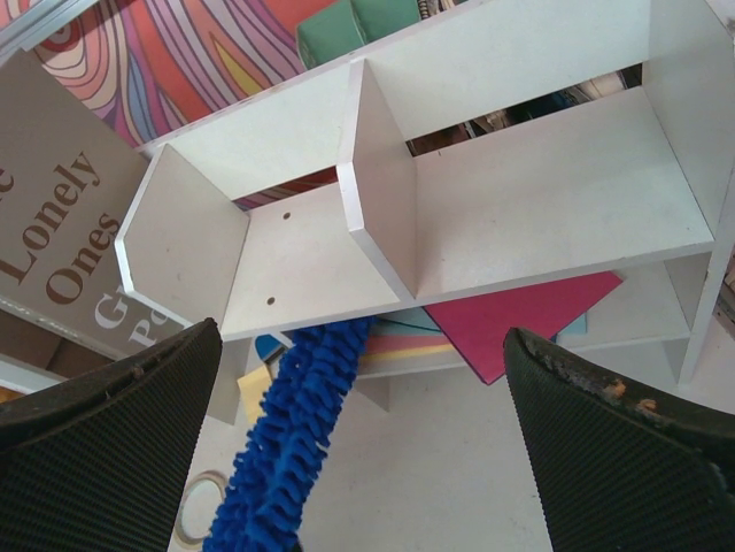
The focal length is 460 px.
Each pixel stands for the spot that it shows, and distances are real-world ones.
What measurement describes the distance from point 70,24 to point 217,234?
1.353ft

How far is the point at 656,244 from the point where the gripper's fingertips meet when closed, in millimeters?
219

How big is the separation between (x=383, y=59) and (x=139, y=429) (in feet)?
0.971

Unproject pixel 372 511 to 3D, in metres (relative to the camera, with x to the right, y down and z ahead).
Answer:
(0.007, 0.260, 0.513)

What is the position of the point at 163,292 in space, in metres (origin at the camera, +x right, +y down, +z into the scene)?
(-0.162, 0.009, 0.361)

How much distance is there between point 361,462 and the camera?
1.797 feet

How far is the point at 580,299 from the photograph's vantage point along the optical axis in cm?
39.5

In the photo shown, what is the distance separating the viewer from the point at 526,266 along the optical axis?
304 millimetres

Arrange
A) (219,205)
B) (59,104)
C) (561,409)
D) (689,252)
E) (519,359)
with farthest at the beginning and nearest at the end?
(219,205), (59,104), (689,252), (519,359), (561,409)

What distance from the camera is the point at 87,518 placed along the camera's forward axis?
8.1 cm

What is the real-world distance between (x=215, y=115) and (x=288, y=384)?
0.761 feet

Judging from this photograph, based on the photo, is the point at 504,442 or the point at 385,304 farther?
the point at 504,442

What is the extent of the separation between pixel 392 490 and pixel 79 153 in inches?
17.77

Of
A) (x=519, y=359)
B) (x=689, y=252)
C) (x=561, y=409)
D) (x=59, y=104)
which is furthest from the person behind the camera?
(x=59, y=104)

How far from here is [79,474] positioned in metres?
0.078

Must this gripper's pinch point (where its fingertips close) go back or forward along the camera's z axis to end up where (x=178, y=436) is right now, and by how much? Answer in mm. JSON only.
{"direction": "back", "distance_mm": 31}

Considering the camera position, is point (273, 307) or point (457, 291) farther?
point (273, 307)

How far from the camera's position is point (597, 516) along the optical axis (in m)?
0.091

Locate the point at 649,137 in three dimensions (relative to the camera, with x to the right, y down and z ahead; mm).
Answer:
(197, -100, 313)

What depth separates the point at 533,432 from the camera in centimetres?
12.6

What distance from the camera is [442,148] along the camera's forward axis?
15.62 inches

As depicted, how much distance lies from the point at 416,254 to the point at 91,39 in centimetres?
57.1

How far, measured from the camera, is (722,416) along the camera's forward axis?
78 mm

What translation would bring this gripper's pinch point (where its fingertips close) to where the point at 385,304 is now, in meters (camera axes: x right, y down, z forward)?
(0.016, 0.000, 0.191)

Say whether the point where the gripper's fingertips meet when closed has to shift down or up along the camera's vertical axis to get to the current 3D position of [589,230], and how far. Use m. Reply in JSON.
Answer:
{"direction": "up", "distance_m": 0.050}

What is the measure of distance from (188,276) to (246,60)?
0.420 metres

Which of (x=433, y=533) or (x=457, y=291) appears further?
(x=433, y=533)
